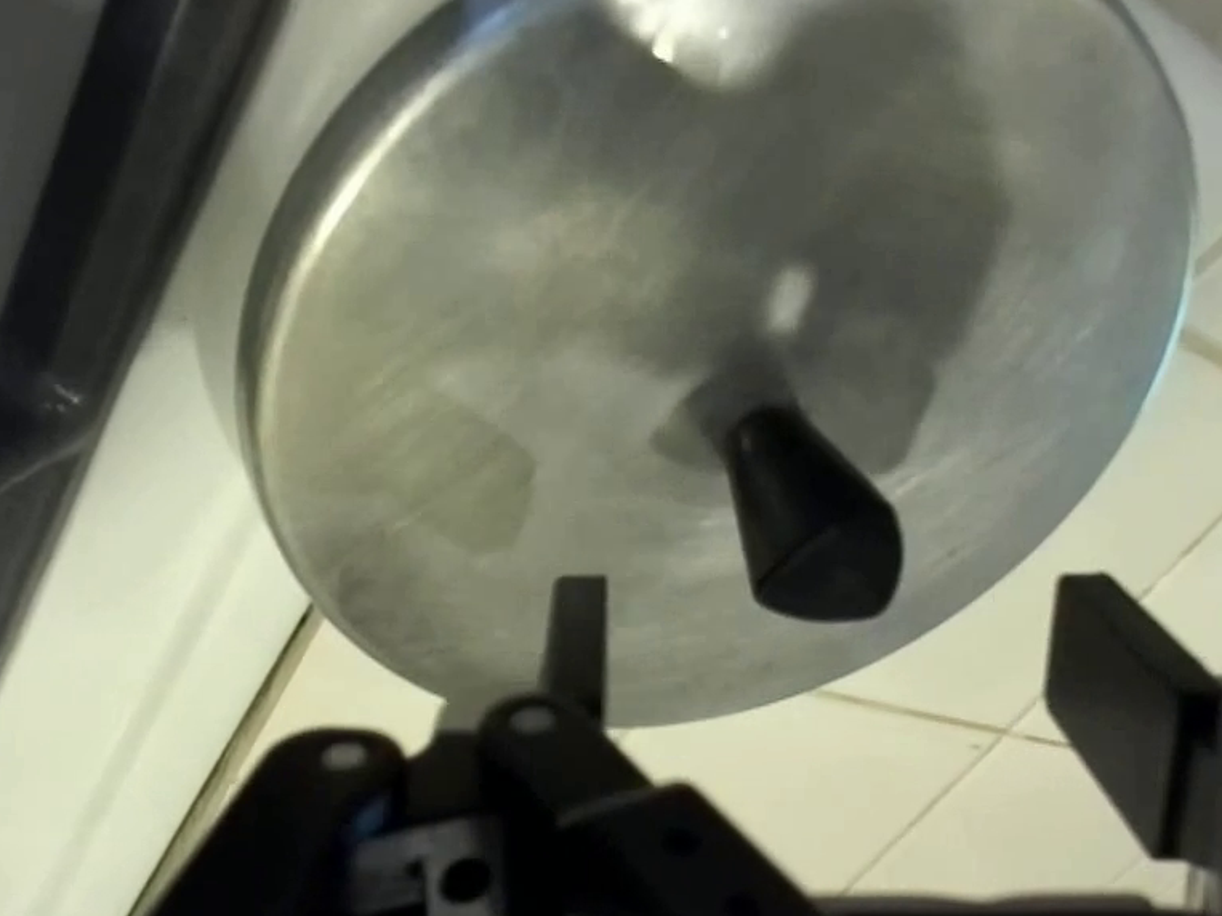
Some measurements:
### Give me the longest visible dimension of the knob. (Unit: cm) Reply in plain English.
3.5 centimetres end to end.

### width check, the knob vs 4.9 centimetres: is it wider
no

